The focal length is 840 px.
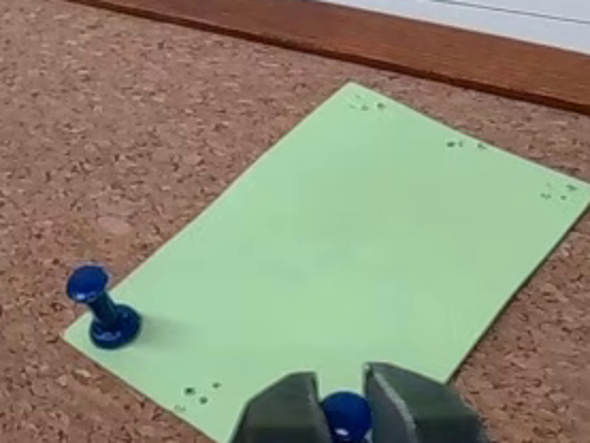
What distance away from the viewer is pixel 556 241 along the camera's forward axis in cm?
13.9

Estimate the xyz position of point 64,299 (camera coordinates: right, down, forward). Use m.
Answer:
(-0.037, 0.013, 0.134)

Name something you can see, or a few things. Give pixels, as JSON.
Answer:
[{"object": "blue pushpin", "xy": [343, 429]}]

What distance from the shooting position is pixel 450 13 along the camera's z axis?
0.223 metres

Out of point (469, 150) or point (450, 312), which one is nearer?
point (450, 312)

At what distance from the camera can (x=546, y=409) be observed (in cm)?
11.5

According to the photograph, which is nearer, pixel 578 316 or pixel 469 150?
pixel 578 316

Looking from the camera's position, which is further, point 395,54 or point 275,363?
point 395,54

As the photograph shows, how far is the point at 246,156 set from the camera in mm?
161

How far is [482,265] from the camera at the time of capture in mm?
135

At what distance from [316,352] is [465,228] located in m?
0.037

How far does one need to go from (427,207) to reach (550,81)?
0.144 feet

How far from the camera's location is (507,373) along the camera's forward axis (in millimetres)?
119

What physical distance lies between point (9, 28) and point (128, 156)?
63mm

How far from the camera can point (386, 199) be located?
0.149 metres

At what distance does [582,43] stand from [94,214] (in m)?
0.129

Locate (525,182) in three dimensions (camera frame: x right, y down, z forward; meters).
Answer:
(0.040, -0.007, 0.151)

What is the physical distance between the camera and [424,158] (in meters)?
0.157
